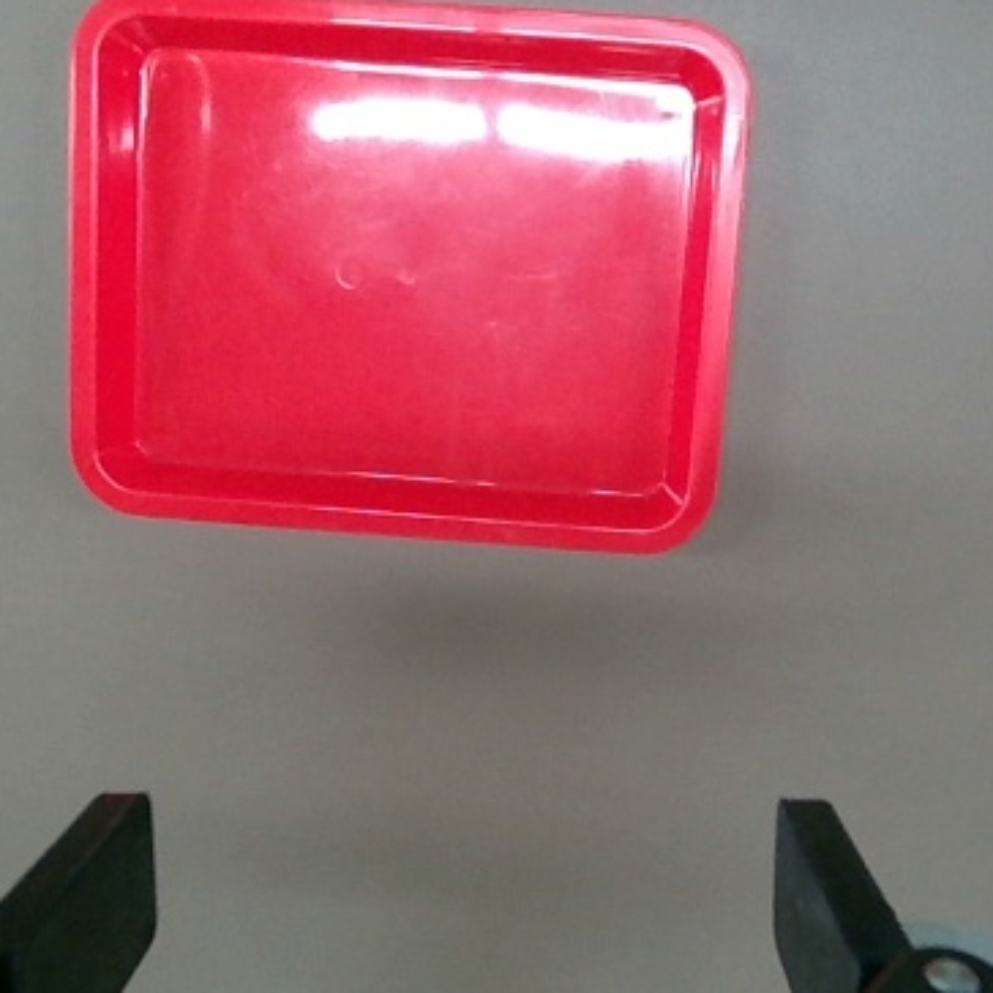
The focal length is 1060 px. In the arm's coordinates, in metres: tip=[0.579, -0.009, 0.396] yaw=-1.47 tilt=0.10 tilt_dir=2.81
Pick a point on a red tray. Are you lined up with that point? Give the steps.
Red tray: at (402, 252)
Where the gripper would land: (546, 403)
Error right in the picture ≈ -0.073 m
Error up in the picture ≈ 0.081 m
Picture right, in the arm's axes = (cos(yaw), sin(yaw)) = (cos(-1.47), sin(-1.47)) = (0.101, -0.995)
Picture up, in the arm's axes = (-sin(yaw), cos(yaw)) = (0.995, 0.101)
Move = error right × picture right + error up × picture up = -0.073 × (0.101, -0.995) + 0.081 × (0.995, 0.101) = (0.073, 0.081) m
Goal = tip + move = (0.579, -0.009) + (0.073, 0.081) = (0.652, 0.072) m
Length of the move = √(0.073² + 0.081²) = 0.109 m
Lined up (within 0.02 m)? 0.109 ≥ 0.02, so no
